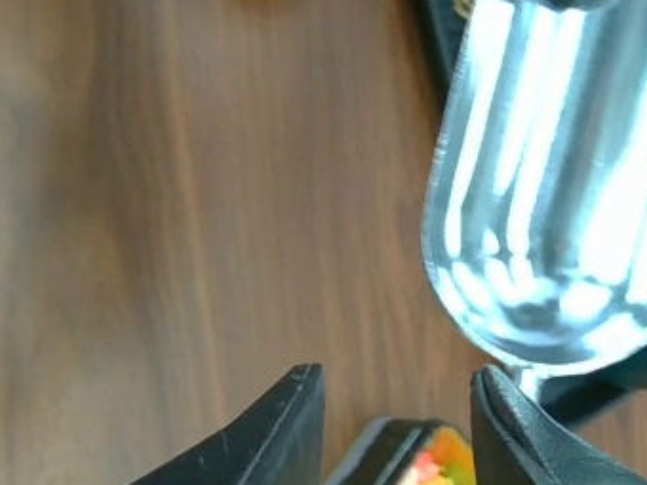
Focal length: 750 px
* **depth of the scoop at (579, 164):** 16.4 centimetres
* **pixel (273, 366) camera range:** 37.5 centimetres
* **estimated depth of pixel (408, 423):** 37.4 centimetres
* **distance from camera to pixel (446, 394):** 43.0 centimetres
* **pixel (151, 101) observed depth:** 36.0 centimetres
